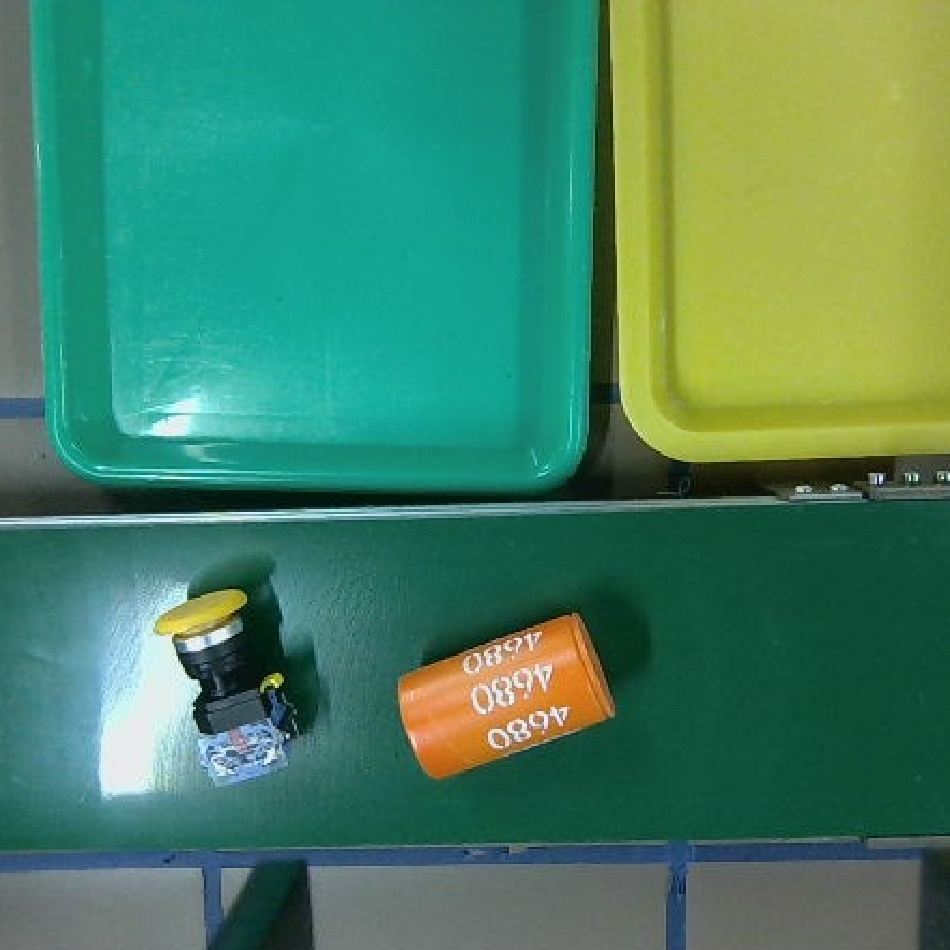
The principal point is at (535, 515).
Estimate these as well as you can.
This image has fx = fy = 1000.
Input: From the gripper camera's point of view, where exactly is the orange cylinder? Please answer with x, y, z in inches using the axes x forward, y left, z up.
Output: (16.0, 0.2, -2.8)
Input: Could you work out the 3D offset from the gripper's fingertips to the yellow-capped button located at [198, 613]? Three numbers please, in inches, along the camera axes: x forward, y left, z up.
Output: (10.1, 6.0, 0.7)
